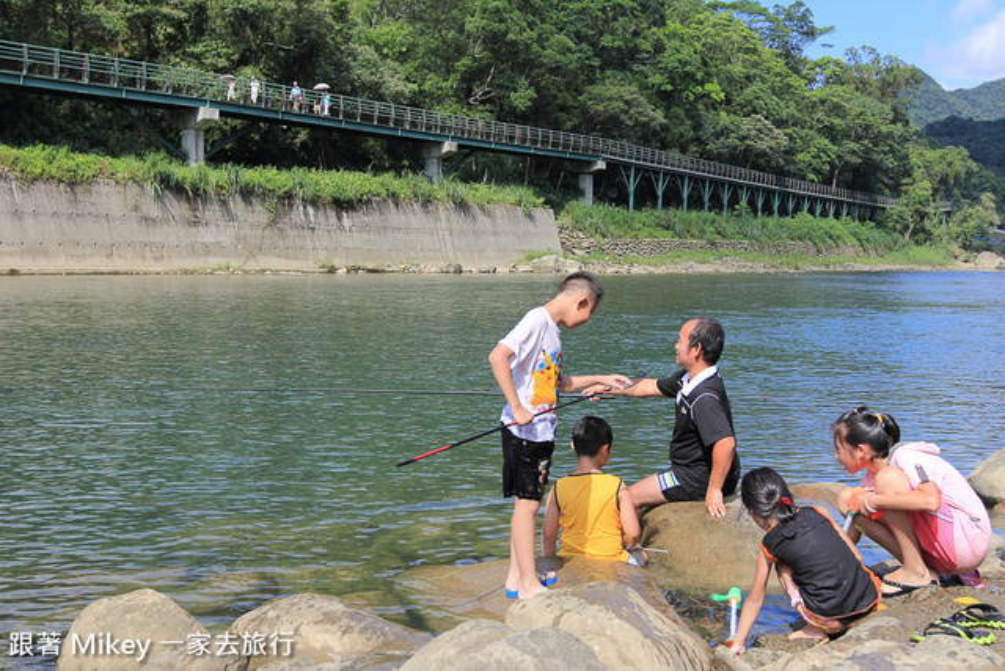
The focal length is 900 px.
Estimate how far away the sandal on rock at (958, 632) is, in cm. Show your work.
Endpoints: (911, 634), (995, 639)
Real span ≈ 37.5 cm
Apparent span = √((995 − 911)² + (639 − 634)²) = 84 px
Depth = focal length × real span / apparent span = 900 × 37.5 / 84 = 401.8 cm
